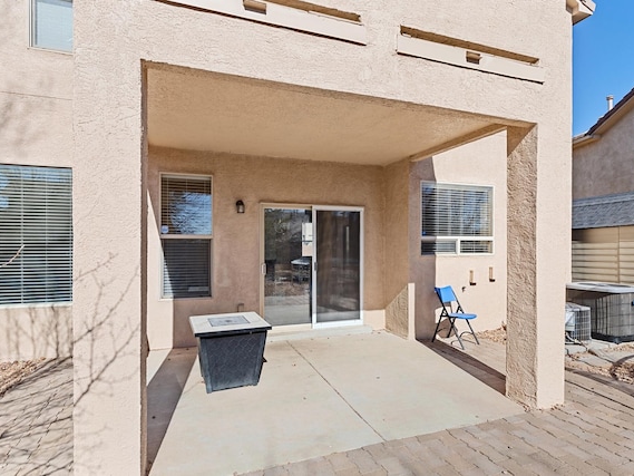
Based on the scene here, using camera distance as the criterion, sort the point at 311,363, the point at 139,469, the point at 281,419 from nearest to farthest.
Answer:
the point at 139,469 < the point at 281,419 < the point at 311,363

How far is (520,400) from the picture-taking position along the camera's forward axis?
4073mm

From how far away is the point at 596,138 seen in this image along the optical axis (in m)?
12.0

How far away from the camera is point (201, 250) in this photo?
6.15 metres

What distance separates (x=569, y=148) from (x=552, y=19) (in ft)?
12.3

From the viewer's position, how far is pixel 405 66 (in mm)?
3439

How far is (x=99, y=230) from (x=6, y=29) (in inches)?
189

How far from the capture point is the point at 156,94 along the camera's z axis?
3.67 m

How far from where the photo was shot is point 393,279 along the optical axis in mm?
6976

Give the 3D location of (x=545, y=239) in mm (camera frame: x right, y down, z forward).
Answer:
(2424, 12, 3970)

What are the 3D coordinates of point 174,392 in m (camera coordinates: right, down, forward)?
(-1.67, 1.81, 4.29)

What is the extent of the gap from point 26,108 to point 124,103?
3.92 m

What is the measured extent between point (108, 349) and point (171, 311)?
3.59 m

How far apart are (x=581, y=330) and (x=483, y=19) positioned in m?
5.48

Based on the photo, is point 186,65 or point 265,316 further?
point 265,316

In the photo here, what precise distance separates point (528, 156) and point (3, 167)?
684cm

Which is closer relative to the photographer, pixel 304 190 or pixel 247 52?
pixel 247 52

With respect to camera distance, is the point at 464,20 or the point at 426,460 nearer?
the point at 426,460

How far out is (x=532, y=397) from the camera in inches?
156

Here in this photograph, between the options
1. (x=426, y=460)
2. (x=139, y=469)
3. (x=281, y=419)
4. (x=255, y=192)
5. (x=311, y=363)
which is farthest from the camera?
(x=255, y=192)

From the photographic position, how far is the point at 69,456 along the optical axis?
2965 millimetres

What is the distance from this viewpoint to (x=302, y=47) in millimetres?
3047

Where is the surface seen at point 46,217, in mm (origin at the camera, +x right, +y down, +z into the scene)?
(-4032, -298, 5407)
